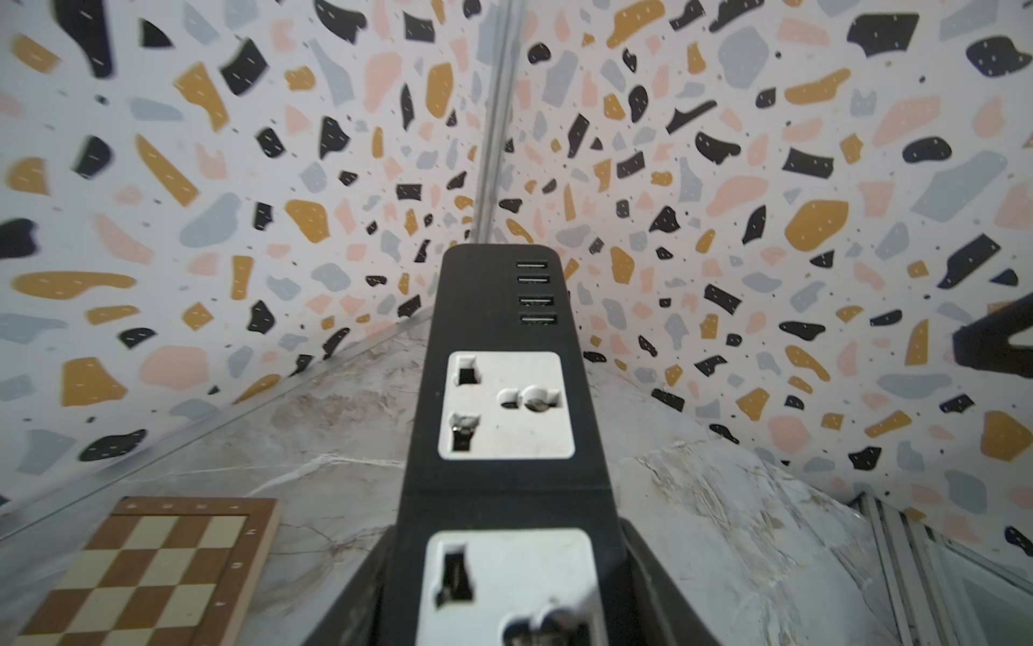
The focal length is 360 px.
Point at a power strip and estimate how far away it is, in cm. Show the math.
Position in the image: (511, 584)
Edges: (422, 587), (598, 587)
Size in the image = 598 - 422 = 176 px
Physical size ≈ 3.2 cm
Depth = focal length × physical size / size in the image = 360 × 3.2 / 176 = 6.5 cm
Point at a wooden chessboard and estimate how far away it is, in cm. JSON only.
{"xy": [159, 582], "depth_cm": 27.1}
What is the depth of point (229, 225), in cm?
37.7
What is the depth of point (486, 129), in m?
0.642
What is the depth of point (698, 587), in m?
0.379
